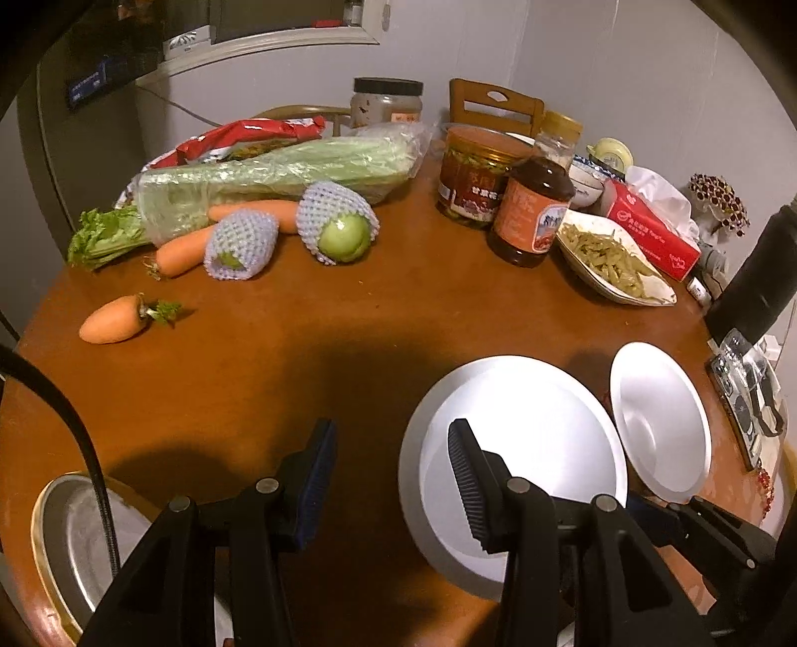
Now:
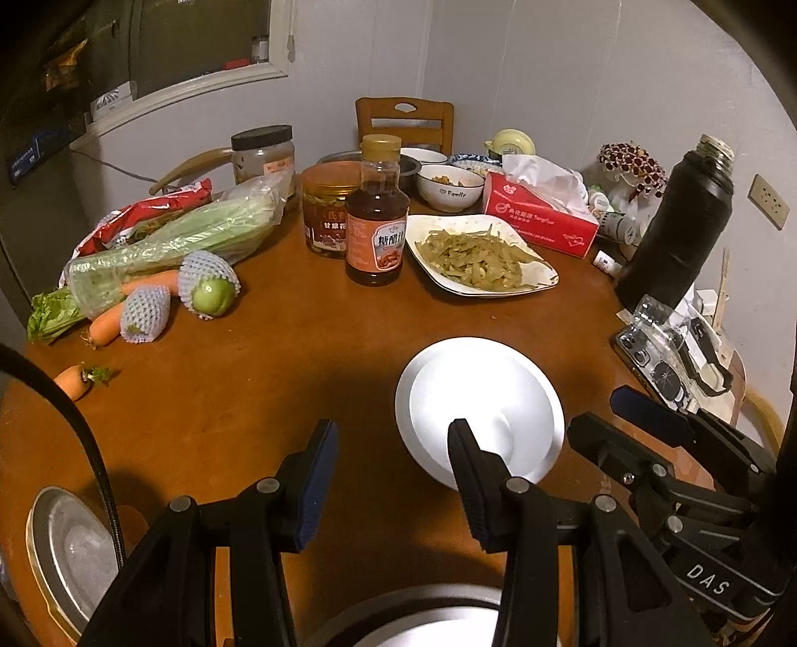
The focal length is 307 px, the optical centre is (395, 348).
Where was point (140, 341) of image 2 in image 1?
[227, 277]
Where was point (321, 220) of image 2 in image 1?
[469, 183]
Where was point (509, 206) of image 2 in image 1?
[630, 216]
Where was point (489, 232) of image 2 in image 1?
[613, 237]
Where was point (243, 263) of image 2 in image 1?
hidden
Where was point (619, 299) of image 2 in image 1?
[708, 328]
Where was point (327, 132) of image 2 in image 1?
hidden
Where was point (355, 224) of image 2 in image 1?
[524, 196]
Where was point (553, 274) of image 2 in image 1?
[671, 292]
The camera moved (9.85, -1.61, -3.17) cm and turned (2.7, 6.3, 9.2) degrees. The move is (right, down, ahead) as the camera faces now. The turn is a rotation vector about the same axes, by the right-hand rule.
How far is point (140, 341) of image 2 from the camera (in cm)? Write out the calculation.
Same point in image 1: (227, 277)
Lens distortion: too large to triangulate
Depth by eye ≈ 23.6 cm
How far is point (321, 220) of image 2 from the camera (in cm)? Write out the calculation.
Same point in image 1: (469, 183)
Lens distortion: too large to triangulate
Depth by eye ≈ 30.7 cm
